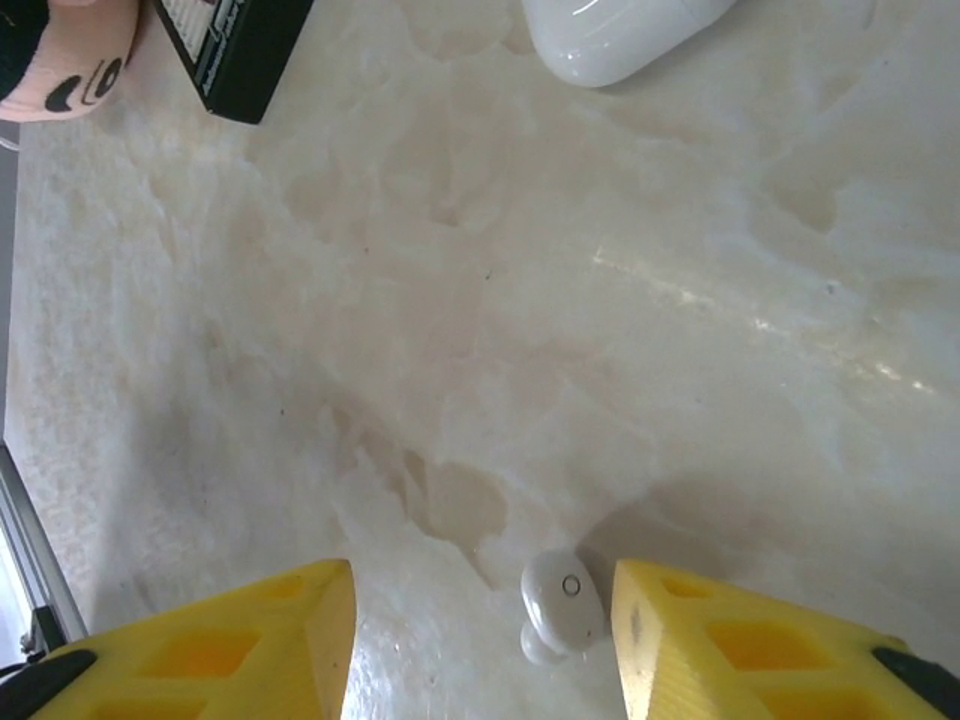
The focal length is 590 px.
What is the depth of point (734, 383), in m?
0.109
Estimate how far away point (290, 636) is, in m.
0.066
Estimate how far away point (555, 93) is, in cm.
13.2
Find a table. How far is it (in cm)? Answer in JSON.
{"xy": [450, 300], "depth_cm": 15.7}
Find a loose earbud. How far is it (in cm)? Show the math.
Position in the image: (563, 605)
Edges: (563, 551), (563, 657)
Span in the image = 657 − 551 = 106 px
Real span ≈ 2.2 cm
Distance from the camera = focal length × real span ÷ span in the image = 590 × 2.2 ÷ 106 = 12.2 cm
